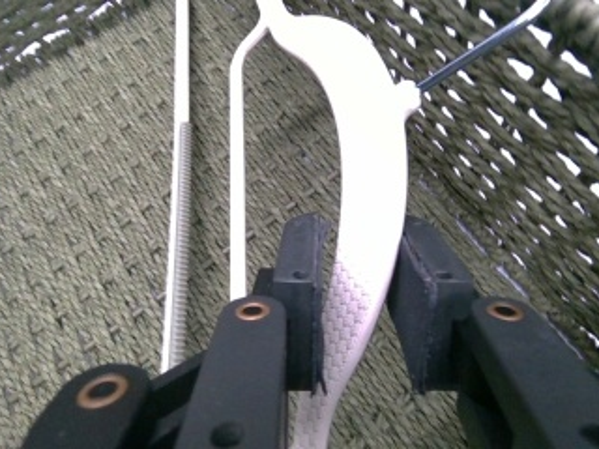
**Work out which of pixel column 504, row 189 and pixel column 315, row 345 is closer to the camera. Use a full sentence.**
Measured from the camera, the closer of pixel column 504, row 189 and pixel column 315, row 345 is pixel column 315, row 345.

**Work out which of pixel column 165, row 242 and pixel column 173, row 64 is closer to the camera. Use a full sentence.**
Measured from the camera, the closer of pixel column 165, row 242 and pixel column 173, row 64 is pixel column 165, row 242.

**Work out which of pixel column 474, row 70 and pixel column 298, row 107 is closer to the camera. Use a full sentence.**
Measured from the camera, the closer of pixel column 474, row 70 and pixel column 298, row 107 is pixel column 474, row 70.

